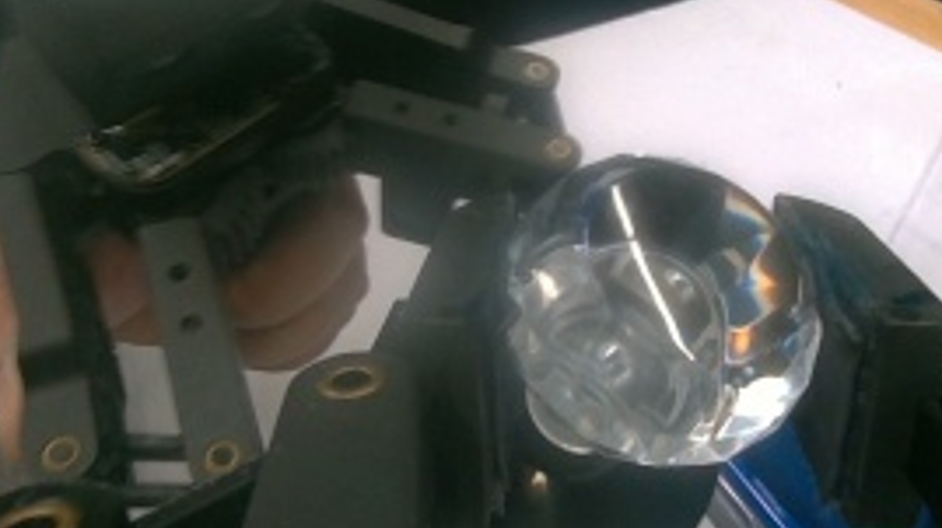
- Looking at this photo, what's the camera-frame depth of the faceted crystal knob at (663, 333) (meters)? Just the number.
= 0.085
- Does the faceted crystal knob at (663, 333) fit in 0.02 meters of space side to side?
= no
